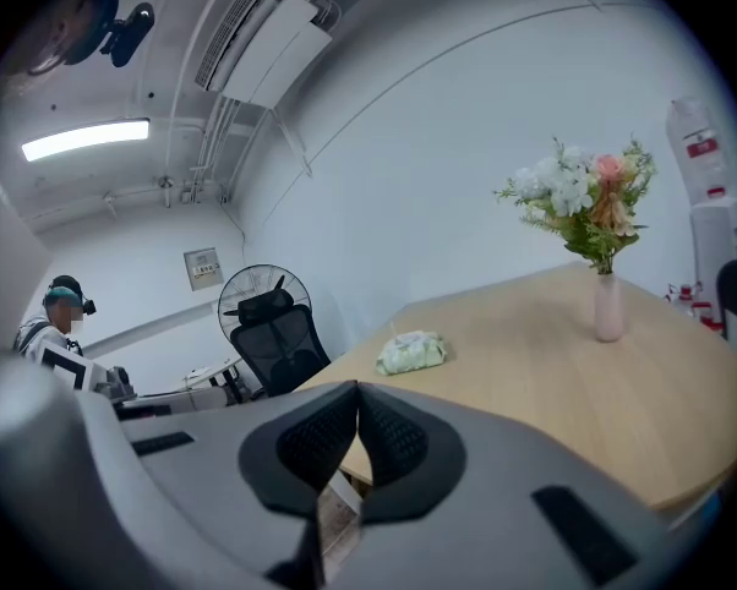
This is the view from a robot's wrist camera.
(1) Where along the depth axis is the surface at x=361, y=291, counting from the camera?
Solution: 141.6 cm or so.
(2) From where this photo was taken, how far away is the surface at x=490, y=386?
Solution: The camera is 27.6 cm from the surface at x=490, y=386.
(3) Tell which is farther away: the surface at x=303, y=359 or the surface at x=247, y=194.
Solution: The surface at x=247, y=194.
(4) Quick one: the surface at x=458, y=394 or the surface at x=247, y=312, which is farther out from the camera?
Solution: the surface at x=247, y=312
(5) Tell me the distance from the camera to the surface at x=255, y=263.
Solution: Close to 234.0 cm.
